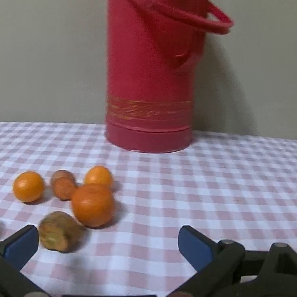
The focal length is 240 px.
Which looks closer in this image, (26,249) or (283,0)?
(26,249)

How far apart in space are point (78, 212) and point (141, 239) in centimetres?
6.1

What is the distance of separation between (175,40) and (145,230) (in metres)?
0.249

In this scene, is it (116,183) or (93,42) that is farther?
(93,42)

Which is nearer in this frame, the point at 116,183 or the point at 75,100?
the point at 116,183

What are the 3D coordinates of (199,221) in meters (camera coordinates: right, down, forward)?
(0.052, 0.073, 0.238)

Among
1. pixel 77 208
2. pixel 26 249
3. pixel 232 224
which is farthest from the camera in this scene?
pixel 232 224

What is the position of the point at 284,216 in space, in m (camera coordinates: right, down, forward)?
(0.165, 0.075, 0.252)

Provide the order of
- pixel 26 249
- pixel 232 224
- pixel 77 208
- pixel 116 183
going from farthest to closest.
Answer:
pixel 116 183 → pixel 232 224 → pixel 77 208 → pixel 26 249

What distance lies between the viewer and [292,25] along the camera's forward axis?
1.403 feet

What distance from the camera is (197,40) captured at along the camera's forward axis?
30.1cm

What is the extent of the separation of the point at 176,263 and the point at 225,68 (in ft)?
1.350

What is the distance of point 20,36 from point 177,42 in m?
0.355

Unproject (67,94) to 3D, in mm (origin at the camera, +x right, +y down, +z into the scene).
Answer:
(-171, -119, 500)

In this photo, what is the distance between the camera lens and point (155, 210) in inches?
9.87

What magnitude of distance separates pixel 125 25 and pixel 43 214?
0.272m

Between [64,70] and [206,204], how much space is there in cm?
39.4

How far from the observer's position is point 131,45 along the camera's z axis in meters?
0.327

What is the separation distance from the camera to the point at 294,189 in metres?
0.310

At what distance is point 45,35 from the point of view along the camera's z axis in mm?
450

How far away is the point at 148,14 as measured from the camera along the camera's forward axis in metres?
0.298

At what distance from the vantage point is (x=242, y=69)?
47.4 cm

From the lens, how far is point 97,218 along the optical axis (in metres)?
0.204
